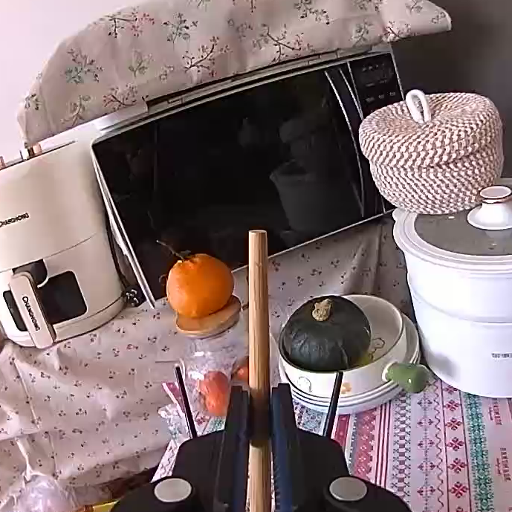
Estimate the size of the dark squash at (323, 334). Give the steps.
Real span ≈ 10.1 cm
Opposite edges: (282, 334), (370, 334)
Apparent span = 370 - 282 = 88 px
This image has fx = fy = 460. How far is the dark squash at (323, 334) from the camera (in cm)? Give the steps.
Depth = focal length · real span / apparent span = 460 · 10.1 / 88 = 52.8 cm
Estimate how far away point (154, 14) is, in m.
0.486
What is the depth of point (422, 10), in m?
0.516
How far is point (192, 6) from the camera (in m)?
0.491
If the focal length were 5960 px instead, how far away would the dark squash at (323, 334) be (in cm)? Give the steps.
Depth = focal length · real span / apparent span = 5960 · 10.1 / 88 = 684.0 cm
